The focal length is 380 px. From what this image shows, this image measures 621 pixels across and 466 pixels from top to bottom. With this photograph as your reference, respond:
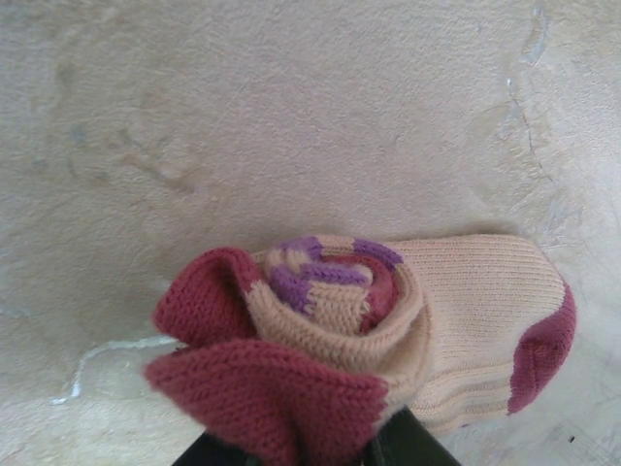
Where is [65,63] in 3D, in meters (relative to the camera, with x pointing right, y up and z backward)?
(-0.041, 0.028, -0.063)

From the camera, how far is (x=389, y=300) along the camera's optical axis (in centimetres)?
7.9

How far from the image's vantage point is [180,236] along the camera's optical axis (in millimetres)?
84

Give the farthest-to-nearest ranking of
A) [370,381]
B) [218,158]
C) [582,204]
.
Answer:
[582,204] > [218,158] > [370,381]

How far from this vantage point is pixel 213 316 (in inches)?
2.83

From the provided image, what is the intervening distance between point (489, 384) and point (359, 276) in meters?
0.101

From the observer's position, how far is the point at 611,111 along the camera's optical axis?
136 millimetres

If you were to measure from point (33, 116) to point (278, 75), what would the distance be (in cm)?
4.6

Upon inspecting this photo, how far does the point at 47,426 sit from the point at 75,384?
0.013 meters

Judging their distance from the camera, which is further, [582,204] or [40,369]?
[582,204]

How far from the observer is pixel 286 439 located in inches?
2.43

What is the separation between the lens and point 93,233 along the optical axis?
0.076 meters

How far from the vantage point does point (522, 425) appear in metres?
0.226

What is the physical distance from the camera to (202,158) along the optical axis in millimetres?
79

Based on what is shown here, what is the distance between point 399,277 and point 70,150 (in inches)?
2.78

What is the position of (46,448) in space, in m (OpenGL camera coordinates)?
(-0.063, -0.053, -0.091)

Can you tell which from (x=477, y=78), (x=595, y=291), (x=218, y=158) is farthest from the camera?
(x=595, y=291)

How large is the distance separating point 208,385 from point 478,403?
12.2 centimetres

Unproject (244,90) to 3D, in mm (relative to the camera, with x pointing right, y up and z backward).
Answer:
(-13, 29, -77)

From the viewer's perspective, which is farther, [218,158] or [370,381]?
[218,158]

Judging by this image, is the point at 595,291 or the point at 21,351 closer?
the point at 21,351

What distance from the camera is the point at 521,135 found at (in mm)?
120

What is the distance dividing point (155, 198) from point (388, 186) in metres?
0.060
